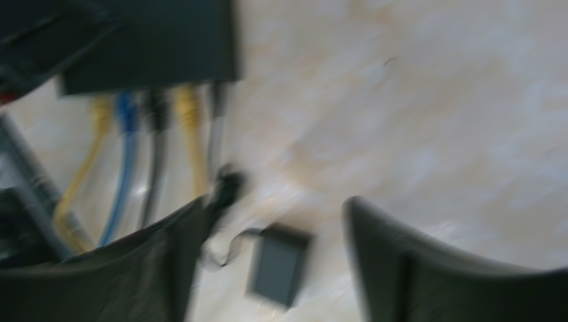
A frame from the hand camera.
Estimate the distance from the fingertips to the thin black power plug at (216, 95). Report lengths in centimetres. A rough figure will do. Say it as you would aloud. Ten centimetres.
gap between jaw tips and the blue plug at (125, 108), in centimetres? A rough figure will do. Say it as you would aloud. Sixteen centimetres.
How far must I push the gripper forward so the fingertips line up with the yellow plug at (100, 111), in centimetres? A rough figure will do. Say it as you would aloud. Eleven centimetres.
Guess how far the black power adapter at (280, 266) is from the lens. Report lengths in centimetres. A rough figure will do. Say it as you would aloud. Twenty centimetres.
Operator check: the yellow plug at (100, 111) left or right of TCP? Left.
